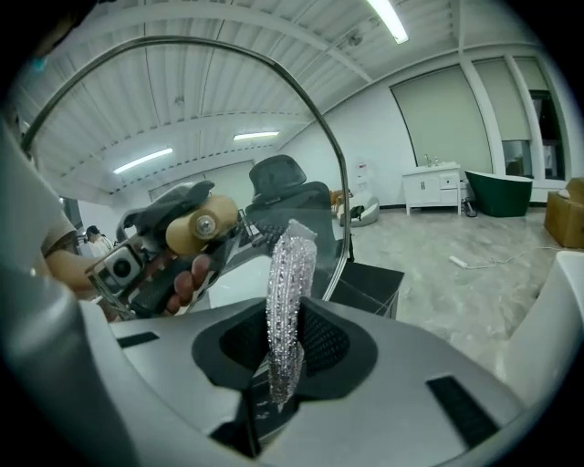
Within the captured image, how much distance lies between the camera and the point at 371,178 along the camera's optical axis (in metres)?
2.801

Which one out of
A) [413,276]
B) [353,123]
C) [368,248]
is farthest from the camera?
[353,123]

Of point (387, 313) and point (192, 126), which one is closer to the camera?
point (387, 313)

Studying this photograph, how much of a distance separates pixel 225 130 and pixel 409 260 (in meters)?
4.179

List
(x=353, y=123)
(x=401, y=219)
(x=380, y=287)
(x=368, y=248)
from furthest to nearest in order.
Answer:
(x=353, y=123), (x=401, y=219), (x=368, y=248), (x=380, y=287)

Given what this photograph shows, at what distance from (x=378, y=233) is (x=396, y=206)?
1.341 m

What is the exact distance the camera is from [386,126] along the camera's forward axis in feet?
6.845

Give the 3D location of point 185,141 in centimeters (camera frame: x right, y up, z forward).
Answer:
(-227.3, 193.0, 224.8)

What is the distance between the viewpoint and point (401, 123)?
6.080ft

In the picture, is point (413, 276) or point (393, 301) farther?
point (413, 276)

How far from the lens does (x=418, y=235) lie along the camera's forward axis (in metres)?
1.448

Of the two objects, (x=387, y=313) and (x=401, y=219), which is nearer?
(x=387, y=313)

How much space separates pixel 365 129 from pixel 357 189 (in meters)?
1.417

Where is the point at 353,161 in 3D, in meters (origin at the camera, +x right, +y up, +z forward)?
(1.532, 1.673, 2.976)

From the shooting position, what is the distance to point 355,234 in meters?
2.193

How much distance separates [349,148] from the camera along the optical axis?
9.561ft

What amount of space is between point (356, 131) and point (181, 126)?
3629 mm

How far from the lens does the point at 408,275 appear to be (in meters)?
1.015

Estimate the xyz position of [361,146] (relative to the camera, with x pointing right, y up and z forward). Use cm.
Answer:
(163.5, 193.5, 266.6)

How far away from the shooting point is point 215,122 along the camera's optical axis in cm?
215.8

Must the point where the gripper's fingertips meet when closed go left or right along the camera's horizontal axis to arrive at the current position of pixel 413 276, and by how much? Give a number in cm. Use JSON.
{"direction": "right", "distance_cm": 113.4}

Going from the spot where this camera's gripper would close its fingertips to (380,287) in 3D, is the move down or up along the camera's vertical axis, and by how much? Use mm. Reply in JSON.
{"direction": "down", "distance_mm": 68}

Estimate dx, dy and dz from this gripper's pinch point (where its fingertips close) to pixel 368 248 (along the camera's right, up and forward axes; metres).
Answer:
(1.041, -0.186, 1.579)

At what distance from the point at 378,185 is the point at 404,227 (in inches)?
55.32

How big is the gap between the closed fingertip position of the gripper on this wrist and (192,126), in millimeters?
3265

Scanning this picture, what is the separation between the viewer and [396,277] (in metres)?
0.252

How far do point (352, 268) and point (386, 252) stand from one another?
1501 millimetres
